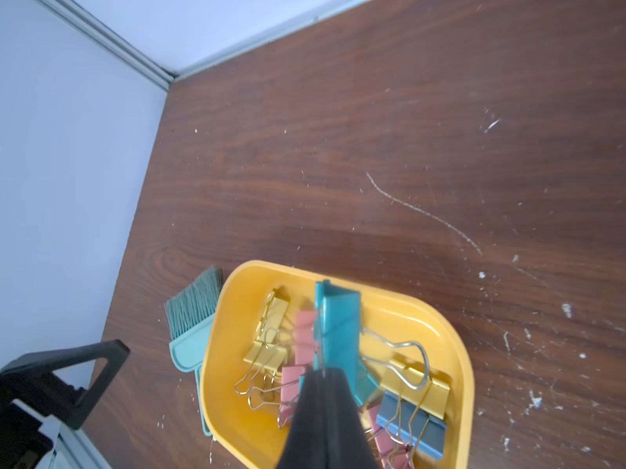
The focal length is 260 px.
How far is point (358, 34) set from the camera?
37.2 cm

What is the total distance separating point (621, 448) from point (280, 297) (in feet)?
0.96

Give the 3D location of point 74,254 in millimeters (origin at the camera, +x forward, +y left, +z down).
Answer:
(534, 489, 39)

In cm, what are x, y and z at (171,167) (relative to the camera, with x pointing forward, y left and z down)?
(54.9, 29.5, -13.1)

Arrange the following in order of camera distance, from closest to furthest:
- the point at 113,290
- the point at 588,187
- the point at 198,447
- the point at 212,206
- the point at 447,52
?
1. the point at 588,187
2. the point at 447,52
3. the point at 198,447
4. the point at 212,206
5. the point at 113,290

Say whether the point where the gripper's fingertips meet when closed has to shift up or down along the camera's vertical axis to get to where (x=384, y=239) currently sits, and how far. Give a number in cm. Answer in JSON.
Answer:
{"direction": "up", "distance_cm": 4.6}

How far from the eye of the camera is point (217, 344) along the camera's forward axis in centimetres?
29.3

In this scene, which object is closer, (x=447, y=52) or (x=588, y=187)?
(x=588, y=187)

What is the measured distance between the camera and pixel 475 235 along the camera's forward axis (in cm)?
24.1

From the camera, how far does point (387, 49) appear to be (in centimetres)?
34.1

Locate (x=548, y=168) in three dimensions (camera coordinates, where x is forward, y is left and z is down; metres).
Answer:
(0.226, -0.201, -0.053)

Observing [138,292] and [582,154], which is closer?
[582,154]

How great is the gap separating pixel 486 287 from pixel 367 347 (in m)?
0.12

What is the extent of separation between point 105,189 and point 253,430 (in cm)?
56.6

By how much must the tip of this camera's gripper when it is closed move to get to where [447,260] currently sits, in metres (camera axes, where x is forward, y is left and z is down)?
(0.153, -0.126, -0.029)

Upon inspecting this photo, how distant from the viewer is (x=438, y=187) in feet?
0.88

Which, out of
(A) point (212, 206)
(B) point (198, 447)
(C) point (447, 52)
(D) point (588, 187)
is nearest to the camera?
(D) point (588, 187)

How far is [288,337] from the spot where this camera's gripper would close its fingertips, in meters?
0.23

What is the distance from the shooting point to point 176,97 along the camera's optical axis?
2.018ft

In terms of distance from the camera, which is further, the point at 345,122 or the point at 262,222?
the point at 262,222

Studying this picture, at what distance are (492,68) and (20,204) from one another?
0.75m

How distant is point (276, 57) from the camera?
455 mm

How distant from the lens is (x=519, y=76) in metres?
0.26

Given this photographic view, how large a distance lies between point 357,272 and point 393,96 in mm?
202

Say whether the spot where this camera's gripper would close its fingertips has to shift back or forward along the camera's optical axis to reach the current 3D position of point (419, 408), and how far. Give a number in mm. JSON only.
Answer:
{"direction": "forward", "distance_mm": 122}

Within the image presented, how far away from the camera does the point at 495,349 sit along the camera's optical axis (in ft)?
0.70

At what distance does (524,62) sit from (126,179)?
2.358 feet
